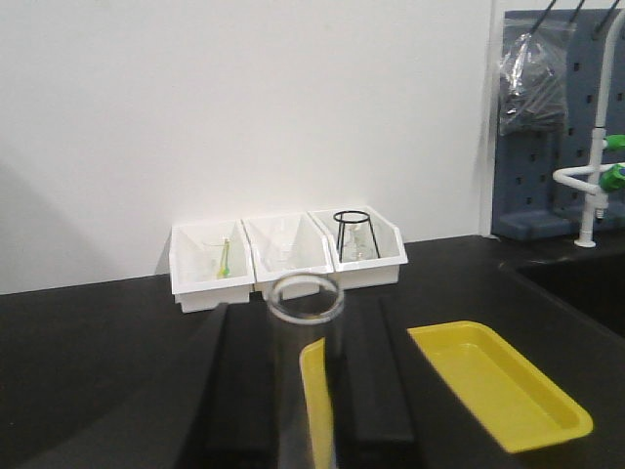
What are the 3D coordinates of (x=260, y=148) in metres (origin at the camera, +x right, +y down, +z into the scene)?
(-0.091, -0.149, 1.090)

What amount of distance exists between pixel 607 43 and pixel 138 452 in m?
1.25

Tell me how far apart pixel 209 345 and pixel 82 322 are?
3.044ft

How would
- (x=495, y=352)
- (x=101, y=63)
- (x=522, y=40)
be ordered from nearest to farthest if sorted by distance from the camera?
(x=495, y=352) → (x=101, y=63) → (x=522, y=40)

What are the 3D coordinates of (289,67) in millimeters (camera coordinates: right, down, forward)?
(-24, -318, 1054)

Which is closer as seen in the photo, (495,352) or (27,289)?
(495,352)

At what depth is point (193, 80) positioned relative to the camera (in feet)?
3.34

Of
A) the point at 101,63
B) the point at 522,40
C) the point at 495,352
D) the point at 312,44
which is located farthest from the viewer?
the point at 522,40

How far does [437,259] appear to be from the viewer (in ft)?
3.71

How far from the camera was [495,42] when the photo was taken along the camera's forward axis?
44.63 inches

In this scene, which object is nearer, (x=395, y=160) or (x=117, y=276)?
(x=117, y=276)

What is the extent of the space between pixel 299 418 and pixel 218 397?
0.02 meters

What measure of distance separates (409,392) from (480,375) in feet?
2.34

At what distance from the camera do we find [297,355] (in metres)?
0.10

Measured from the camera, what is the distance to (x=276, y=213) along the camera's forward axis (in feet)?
3.76

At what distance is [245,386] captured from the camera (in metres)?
0.09

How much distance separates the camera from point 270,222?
113.6 cm

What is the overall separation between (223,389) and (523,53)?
1226 millimetres

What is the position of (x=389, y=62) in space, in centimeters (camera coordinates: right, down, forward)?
(20.1, -34.5, 110.1)

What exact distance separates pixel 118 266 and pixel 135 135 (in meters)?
0.30

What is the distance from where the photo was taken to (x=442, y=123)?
1175mm

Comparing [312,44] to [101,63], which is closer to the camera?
[101,63]

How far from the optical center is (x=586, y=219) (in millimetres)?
1157
